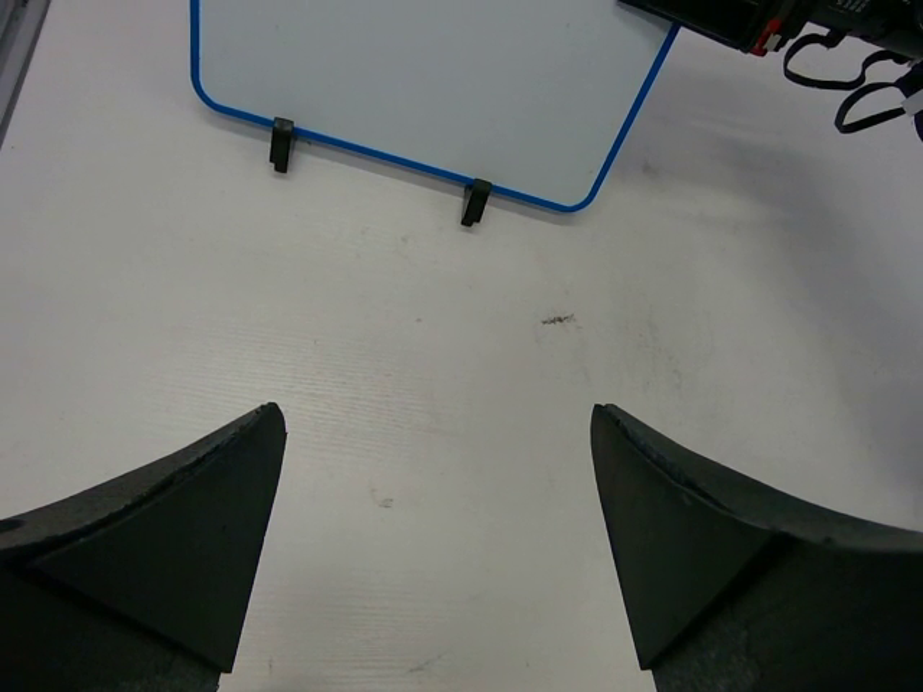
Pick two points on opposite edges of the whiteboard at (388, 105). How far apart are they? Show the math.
Physical span ≈ 31.0 cm
Edges: (209, 105), (639, 105)
Span in pixels = 639 - 209 = 430 px
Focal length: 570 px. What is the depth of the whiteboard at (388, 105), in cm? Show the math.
Depth = focal length · physical span / span in pixels = 570 · 31.0 / 430 = 41.1 cm
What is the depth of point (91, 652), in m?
0.074
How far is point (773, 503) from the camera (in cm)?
8.2
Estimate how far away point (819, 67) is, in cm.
58.1
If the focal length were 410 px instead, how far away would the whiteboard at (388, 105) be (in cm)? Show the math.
Depth = focal length · physical span / span in pixels = 410 · 31.0 / 430 = 29.6 cm
